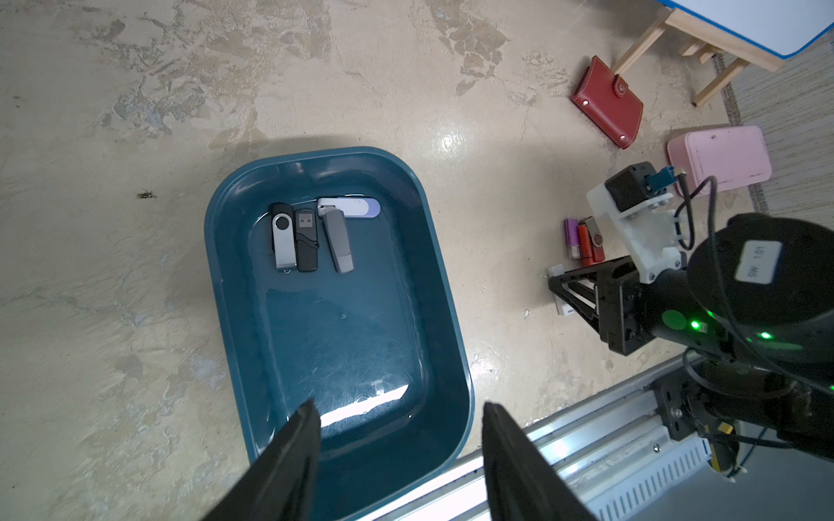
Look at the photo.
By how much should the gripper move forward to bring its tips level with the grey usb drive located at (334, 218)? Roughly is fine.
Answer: 19cm
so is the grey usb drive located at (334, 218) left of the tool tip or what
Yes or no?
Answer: Yes
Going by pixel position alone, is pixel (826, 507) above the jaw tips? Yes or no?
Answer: No
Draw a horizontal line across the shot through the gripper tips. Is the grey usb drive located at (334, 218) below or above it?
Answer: Above
